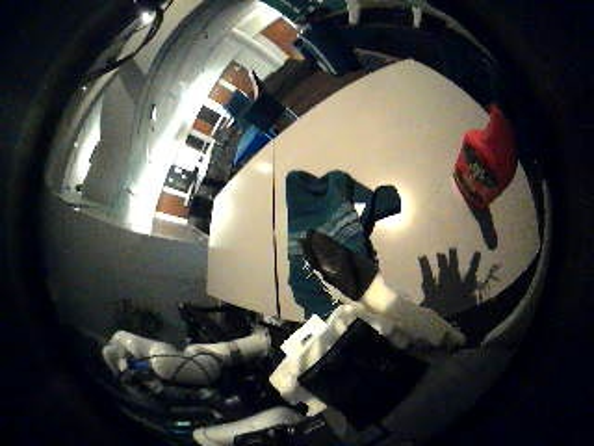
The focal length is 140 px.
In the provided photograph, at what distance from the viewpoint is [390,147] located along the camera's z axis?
11.70 inches

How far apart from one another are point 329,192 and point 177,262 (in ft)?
6.997

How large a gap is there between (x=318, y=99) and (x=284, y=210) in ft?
8.156

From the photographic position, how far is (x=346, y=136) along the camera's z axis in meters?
0.405

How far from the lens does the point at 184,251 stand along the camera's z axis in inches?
62.63

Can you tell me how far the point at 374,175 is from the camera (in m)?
0.318

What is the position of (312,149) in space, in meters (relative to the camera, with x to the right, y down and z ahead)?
(0.065, -0.264, 0.497)

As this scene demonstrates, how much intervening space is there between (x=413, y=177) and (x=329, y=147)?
28.6cm

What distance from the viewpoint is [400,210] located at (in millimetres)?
259

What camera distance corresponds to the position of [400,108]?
285 mm

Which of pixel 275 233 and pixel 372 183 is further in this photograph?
pixel 275 233

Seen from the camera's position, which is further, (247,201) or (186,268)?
(186,268)

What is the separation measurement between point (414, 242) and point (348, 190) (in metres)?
0.188

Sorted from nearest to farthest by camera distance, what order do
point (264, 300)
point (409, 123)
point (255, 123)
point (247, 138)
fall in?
point (409, 123)
point (264, 300)
point (255, 123)
point (247, 138)

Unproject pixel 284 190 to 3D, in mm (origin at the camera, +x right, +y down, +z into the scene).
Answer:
(-42, -113, 544)

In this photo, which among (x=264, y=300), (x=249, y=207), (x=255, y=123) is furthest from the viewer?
(x=255, y=123)

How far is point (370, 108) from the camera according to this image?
359 mm

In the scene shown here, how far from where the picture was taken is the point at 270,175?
2.116 ft

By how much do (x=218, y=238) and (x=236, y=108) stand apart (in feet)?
9.558

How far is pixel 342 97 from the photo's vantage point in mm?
458

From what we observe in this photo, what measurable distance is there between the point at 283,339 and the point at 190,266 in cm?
187.3

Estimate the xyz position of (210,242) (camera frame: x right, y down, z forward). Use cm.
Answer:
(-69.0, 18.8, 103.0)

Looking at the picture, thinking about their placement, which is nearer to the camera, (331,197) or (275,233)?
(331,197)
